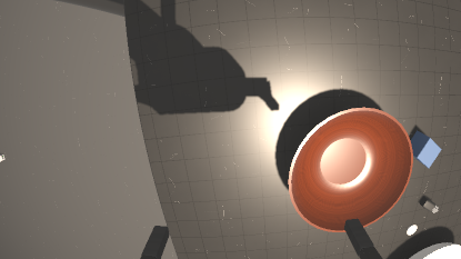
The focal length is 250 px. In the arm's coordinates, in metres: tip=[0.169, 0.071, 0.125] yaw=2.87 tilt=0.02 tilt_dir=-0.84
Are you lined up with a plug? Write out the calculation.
Plug: at (429, 205)
Going straight down, the gripper lands at: (252, 144)
Offset right in the image: about 0.268 m
Offset up in the image: about -0.099 m
Image right, in the arm's axes = (cos(yaw), sin(yaw)) = (cos(2.87), sin(2.87)) = (-0.963, 0.268)
Image up, in the arm's axes = (-sin(yaw), cos(yaw)) = (-0.268, -0.963)
Move = offset right * image right + offset up * image up = 0.268 * (-0.963, 0.268) + (-0.099) * (-0.268, -0.963) = (-0.232, 0.167) m
Goal = tip + move = (0.169, 0.071) + (-0.232, 0.167) = (-0.063, 0.238) m
Distance to move = sqrt((-0.232)^2 + 0.167^2) = 0.286 m
Lined up (within 0.02 m)? 0.286 >= 0.02, so no
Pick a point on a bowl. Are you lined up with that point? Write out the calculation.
Bowl: at (350, 169)
Going straight down, the gripper lands at: (252, 144)
Offset right in the image: about 0.122 m
Offset up in the image: about -0.035 m
Image right, in the arm's axes = (cos(yaw), sin(yaw)) = (cos(2.87), sin(2.87)) = (-0.963, 0.268)
Image up, in the arm's axes = (-sin(yaw), cos(yaw)) = (-0.268, -0.963)
Move = offset right * image right + offset up * image up = 0.122 * (-0.963, 0.268) + (-0.035) * (-0.268, -0.963) = (-0.108, 0.066) m
Goal = tip + move = (0.169, 0.071) + (-0.108, 0.066) = (0.061, 0.137) m
Distance to move = sqrt((-0.108)^2 + 0.066^2) = 0.127 m
Lined up (within 0.02 m)? 0.127 >= 0.02, so no
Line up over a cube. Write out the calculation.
Cube: at (424, 149)
Going straight down, the gripper lands at: (252, 144)
Offset right in the image: about 0.214 m
Offset up in the image: about -0.001 m
Image right, in the arm's axes = (cos(yaw), sin(yaw)) = (cos(2.87), sin(2.87)) = (-0.963, 0.268)
Image up, in the arm's axes = (-sin(yaw), cos(yaw)) = (-0.268, -0.963)
Move = offset right * image right + offset up * image up = 0.214 * (-0.963, 0.268) + (-0.001) * (-0.268, -0.963) = (-0.206, 0.058) m
Goal = tip + move = (0.169, 0.071) + (-0.206, 0.058) = (-0.037, 0.129) m
Distance to move = sqrt((-0.206)^2 + 0.058^2) = 0.214 m
Lined up before moving (within 0.02 m)? 0.214 >= 0.02, so no
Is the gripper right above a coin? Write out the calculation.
Coin: at (411, 229)
Going straight down, the gripper lands at: (252, 144)
Offset right in the image: about 0.259 m
Offset up in the image: about -0.152 m
Image right, in the arm's axes = (cos(yaw), sin(yaw)) = (cos(2.87), sin(2.87)) = (-0.963, 0.268)
Image up, in the arm's axes = (-sin(yaw), cos(yaw)) = (-0.268, -0.963)
Move = offset right * image right + offset up * image up = 0.259 * (-0.963, 0.268) + (-0.152) * (-0.268, -0.963) = (-0.209, 0.216) m
Goal = tip + move = (0.169, 0.071) + (-0.209, 0.216) = (-0.040, 0.287) m
Distance to move = sqrt((-0.209)^2 + 0.216^2) = 0.301 m
Lined up (within 0.02 m)? 0.301 >= 0.02, so no
